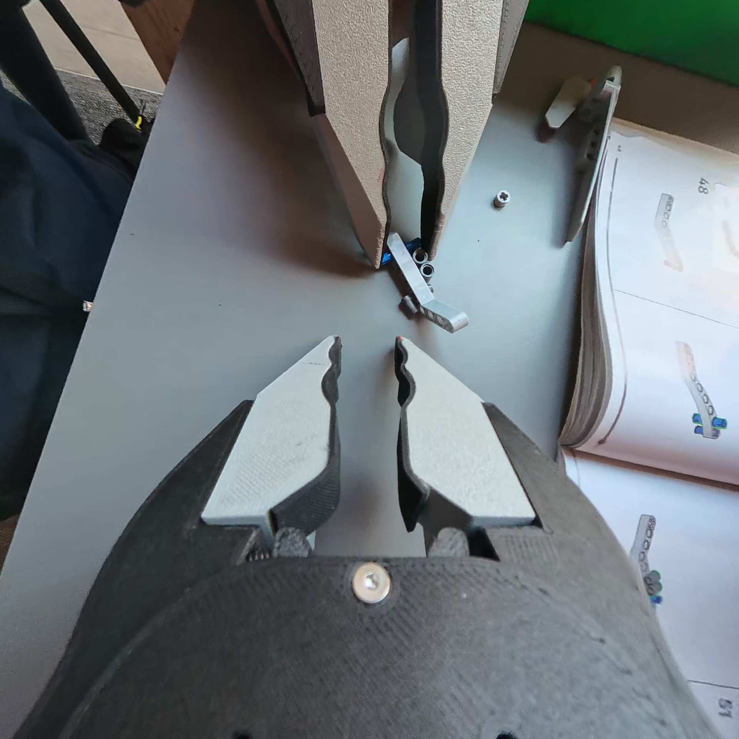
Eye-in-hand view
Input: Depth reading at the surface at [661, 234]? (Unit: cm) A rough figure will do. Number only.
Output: 17
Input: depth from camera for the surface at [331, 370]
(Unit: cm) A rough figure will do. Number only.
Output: 11
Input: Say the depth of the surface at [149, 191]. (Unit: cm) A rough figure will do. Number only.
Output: 16
